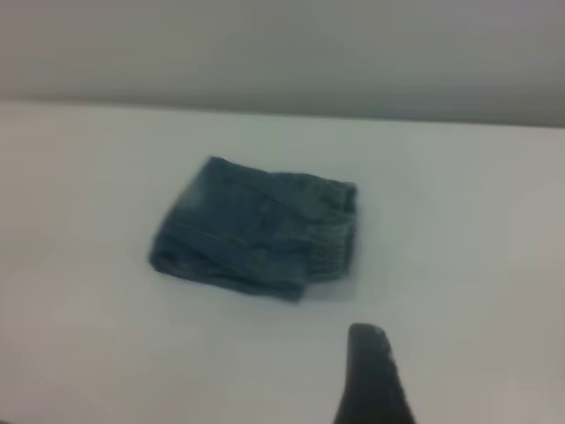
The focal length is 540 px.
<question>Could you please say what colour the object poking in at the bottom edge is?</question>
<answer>Black or very dark</answer>
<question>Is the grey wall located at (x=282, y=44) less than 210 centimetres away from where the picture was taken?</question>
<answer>yes</answer>
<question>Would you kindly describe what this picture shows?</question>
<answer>A folded piece of dark blue fabric lies on a white surface in front of a grey wall, with a dark tip poking in at the bottom.</answer>
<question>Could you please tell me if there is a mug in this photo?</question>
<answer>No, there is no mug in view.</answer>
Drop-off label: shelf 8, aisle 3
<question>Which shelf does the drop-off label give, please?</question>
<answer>Shelf 8</answer>
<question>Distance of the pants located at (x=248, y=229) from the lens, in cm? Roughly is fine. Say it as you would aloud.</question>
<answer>sixty-six centimetres</answer>
